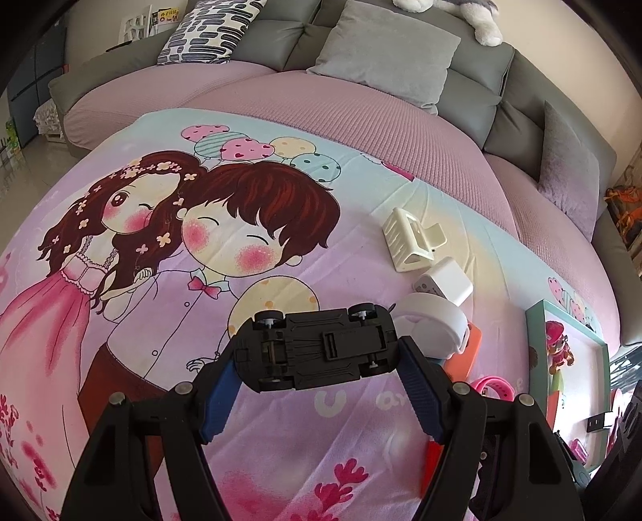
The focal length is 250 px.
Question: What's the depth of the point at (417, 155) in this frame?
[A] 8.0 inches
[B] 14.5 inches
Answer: [B]

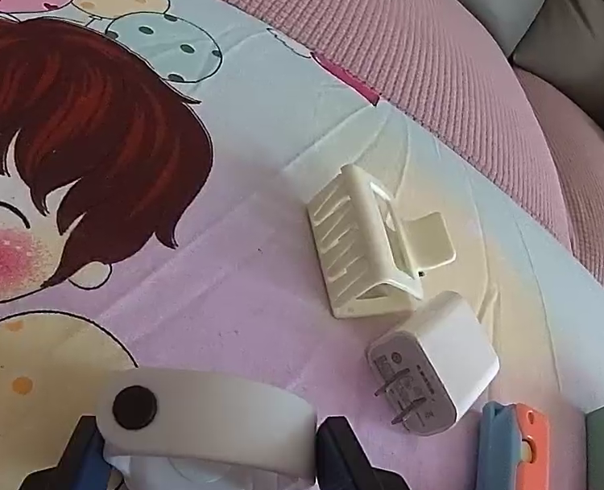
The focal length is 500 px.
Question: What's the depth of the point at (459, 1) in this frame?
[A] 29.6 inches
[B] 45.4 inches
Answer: [A]

